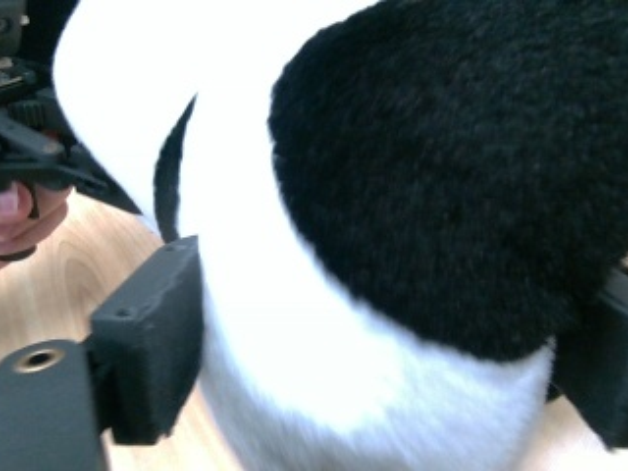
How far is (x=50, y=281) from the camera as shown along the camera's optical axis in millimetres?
346

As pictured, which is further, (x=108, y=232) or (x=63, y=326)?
(x=108, y=232)

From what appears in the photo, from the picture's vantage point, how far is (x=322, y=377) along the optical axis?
3.29 inches

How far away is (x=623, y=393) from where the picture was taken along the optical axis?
0.063 metres

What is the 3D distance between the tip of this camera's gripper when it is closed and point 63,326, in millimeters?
282

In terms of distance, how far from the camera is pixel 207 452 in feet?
0.727

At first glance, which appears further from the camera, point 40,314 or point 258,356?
point 40,314

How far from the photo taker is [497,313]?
0.071 m

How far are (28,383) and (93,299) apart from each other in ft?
0.952

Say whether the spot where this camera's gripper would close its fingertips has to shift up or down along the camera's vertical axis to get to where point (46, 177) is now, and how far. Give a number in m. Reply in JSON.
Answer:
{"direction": "up", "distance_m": 0.031}

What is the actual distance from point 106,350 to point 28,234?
0.229m

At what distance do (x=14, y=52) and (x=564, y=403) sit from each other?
0.313 meters

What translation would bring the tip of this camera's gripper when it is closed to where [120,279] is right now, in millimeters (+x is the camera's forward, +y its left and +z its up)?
(213, 158, -27)

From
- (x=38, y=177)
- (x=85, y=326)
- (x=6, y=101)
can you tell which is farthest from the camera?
(x=85, y=326)

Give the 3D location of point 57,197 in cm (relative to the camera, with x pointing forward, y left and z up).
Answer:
(25.2, 14.8, 2.2)

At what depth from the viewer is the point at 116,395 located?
0.065 meters

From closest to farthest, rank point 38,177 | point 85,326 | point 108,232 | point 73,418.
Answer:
point 73,418
point 38,177
point 85,326
point 108,232

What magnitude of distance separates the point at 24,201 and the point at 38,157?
49 mm

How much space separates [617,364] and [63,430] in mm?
77

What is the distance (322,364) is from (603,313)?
0.162ft

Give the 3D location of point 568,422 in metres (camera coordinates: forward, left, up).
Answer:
(0.181, -0.111, -0.082)

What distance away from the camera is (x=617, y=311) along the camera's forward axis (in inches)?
2.49

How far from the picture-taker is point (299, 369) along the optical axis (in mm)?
85

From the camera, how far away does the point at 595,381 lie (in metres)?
0.068

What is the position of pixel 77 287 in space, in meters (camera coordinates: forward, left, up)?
(0.332, 0.180, -0.040)

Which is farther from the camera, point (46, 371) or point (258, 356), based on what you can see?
point (258, 356)

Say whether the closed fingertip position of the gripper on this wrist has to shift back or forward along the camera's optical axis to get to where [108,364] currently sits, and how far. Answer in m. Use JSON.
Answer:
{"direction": "back", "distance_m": 0.047}
